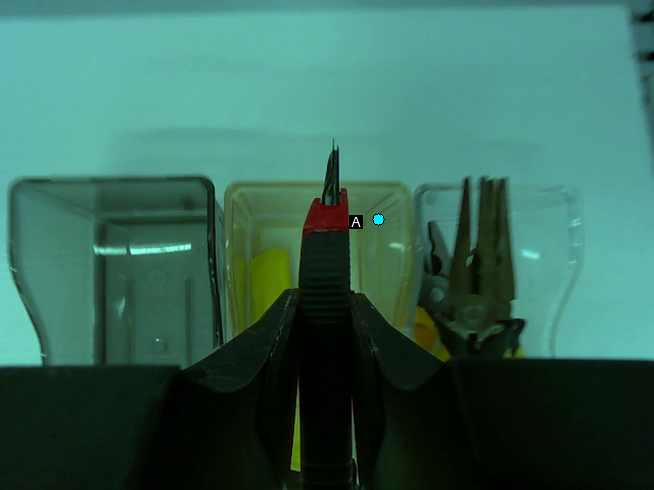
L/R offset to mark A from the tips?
right 2.9 cm
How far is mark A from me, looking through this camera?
21.3 cm
